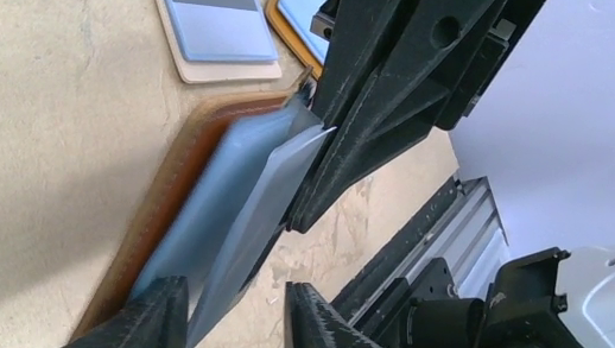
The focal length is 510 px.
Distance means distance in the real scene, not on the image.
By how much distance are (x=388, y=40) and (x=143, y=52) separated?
0.187 metres

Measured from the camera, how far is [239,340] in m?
0.318

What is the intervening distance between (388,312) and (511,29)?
0.311m

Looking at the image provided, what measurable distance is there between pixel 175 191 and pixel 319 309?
0.043m

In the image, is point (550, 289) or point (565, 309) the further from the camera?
point (550, 289)

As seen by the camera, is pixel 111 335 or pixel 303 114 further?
pixel 303 114

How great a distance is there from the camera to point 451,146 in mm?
705

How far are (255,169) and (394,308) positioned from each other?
1.166ft

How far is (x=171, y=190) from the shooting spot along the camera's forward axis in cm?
11.6

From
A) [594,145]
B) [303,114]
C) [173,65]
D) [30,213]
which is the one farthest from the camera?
[594,145]

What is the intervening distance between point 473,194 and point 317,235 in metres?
0.333

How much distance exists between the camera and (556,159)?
2.124ft

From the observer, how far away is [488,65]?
19.9 cm

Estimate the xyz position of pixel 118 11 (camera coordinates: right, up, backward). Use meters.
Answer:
(-0.113, 0.096, -0.299)

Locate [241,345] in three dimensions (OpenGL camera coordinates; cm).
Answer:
(-4.3, -11.0, -31.8)

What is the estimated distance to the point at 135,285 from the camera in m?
0.124

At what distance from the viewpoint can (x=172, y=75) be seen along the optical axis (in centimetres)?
32.2

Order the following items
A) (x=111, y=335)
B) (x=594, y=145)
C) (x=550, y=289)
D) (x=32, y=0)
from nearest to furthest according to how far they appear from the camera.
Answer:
(x=111, y=335)
(x=32, y=0)
(x=550, y=289)
(x=594, y=145)

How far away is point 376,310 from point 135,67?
283mm

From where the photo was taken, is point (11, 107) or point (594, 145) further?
point (594, 145)

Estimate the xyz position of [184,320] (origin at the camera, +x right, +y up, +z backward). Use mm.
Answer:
(-32, -38, -128)

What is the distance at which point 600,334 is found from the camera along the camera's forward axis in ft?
1.104

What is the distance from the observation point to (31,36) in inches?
9.98
